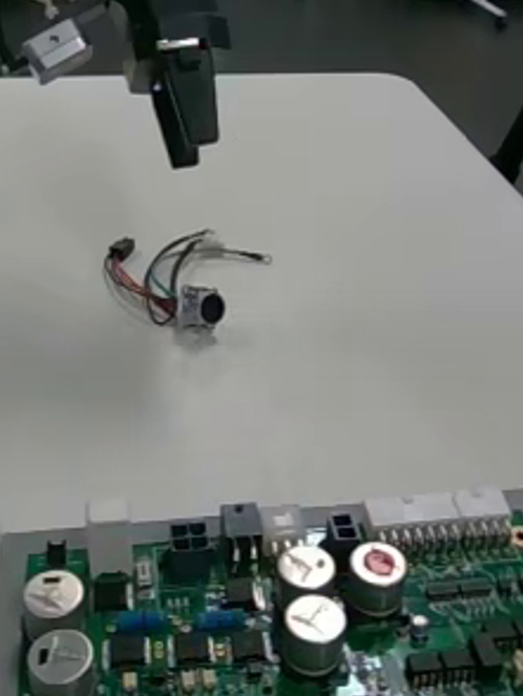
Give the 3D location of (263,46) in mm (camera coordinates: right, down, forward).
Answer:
(10, -1354, 4073)

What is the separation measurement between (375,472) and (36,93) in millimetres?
800

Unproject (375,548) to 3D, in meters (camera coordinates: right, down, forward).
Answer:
(0.035, 0.062, 0.295)

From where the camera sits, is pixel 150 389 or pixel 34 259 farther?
pixel 34 259

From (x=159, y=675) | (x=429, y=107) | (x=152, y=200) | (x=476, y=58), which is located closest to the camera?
(x=159, y=675)

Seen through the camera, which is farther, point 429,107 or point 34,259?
point 429,107

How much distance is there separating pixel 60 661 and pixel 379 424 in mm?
381

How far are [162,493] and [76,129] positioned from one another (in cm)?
63.4

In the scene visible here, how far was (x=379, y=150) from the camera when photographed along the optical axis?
3.400ft

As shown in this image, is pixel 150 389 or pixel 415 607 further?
pixel 150 389

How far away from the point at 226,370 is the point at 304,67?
337.7 cm

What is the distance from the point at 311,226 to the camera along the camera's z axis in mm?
861

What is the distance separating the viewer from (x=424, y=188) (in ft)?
3.110

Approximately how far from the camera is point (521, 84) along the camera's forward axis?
374.3 centimetres

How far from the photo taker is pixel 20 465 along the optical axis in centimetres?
56.5

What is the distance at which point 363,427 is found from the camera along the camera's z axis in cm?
61.0

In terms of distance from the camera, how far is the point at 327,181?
95.7 centimetres

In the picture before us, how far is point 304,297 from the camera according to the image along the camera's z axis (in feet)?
2.471

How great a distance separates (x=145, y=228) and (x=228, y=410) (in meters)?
0.282

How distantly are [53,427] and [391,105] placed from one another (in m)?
0.740

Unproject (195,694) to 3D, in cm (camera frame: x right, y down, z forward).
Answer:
(-1.9, 9.7, 27.0)

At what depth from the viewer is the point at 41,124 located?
1.066 metres

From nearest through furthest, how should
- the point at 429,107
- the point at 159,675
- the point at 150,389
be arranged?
1. the point at 159,675
2. the point at 150,389
3. the point at 429,107
